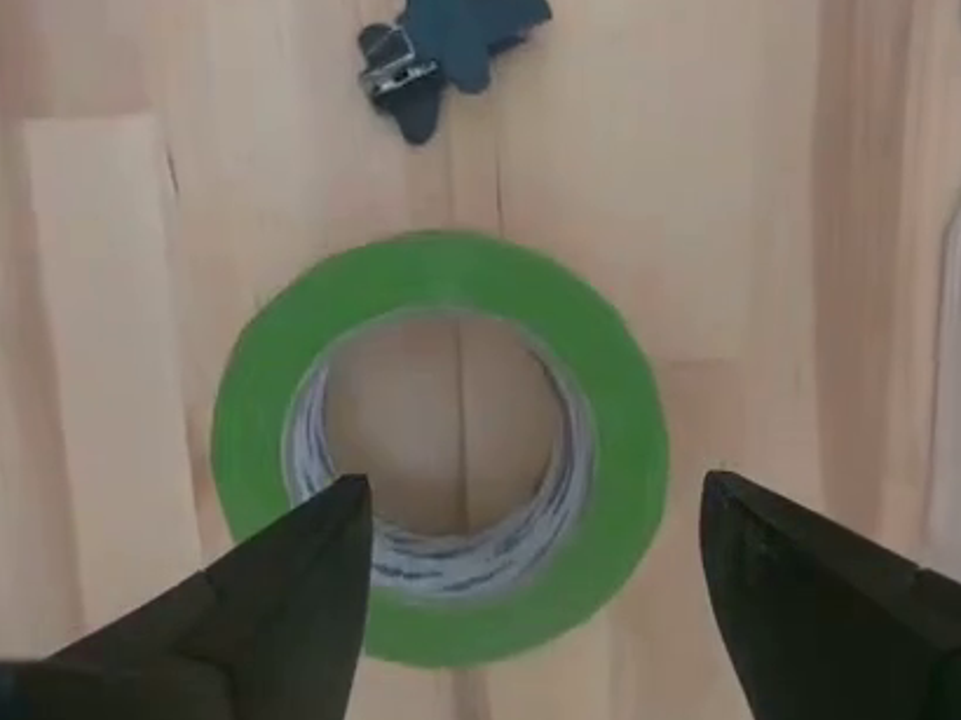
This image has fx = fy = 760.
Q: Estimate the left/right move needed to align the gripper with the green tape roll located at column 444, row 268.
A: left: 1.8 centimeters
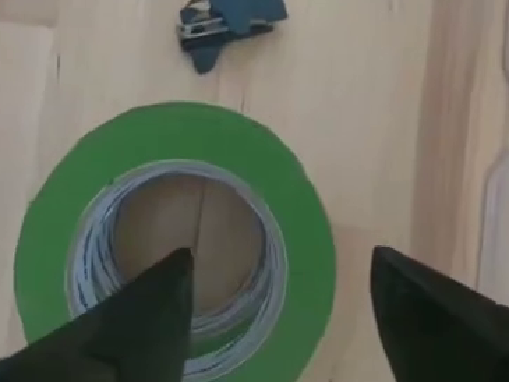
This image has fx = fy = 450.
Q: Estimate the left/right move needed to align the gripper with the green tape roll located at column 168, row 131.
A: left: 3.9 centimeters
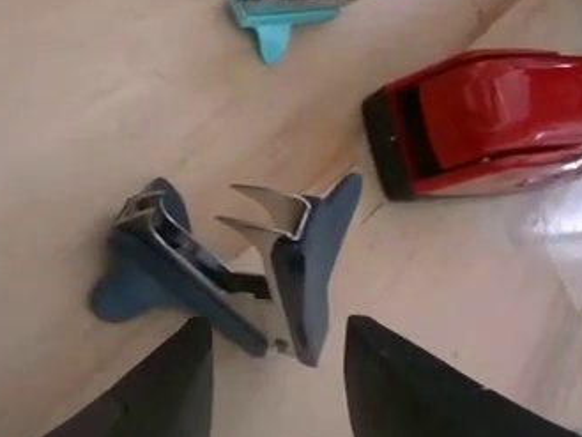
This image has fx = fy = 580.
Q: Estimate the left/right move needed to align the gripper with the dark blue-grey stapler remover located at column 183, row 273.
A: left: 2.1 centimeters
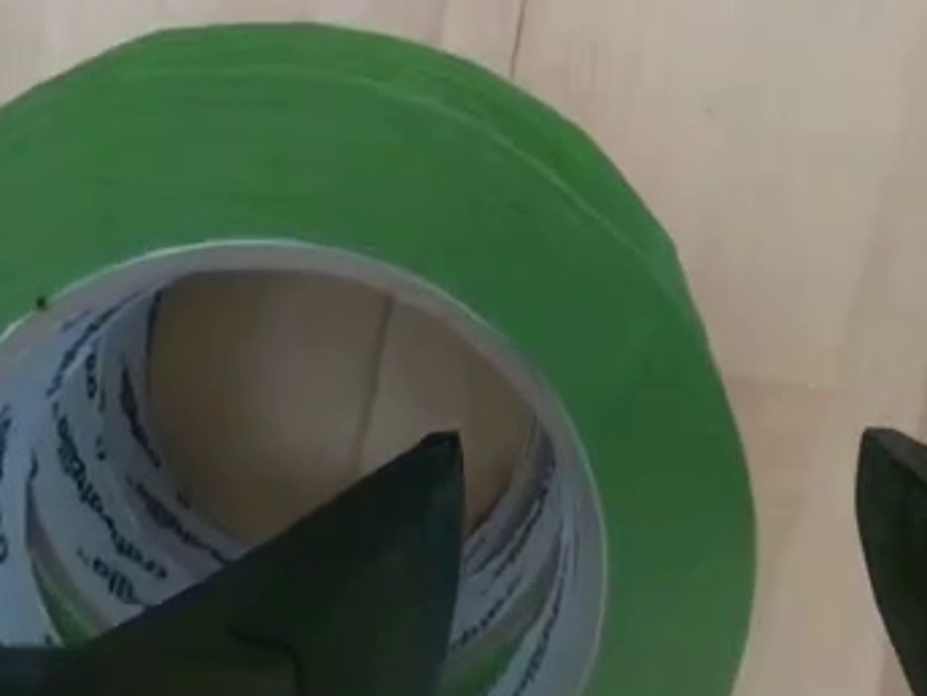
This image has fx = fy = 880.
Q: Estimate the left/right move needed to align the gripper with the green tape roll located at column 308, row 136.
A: left: 4.1 centimeters
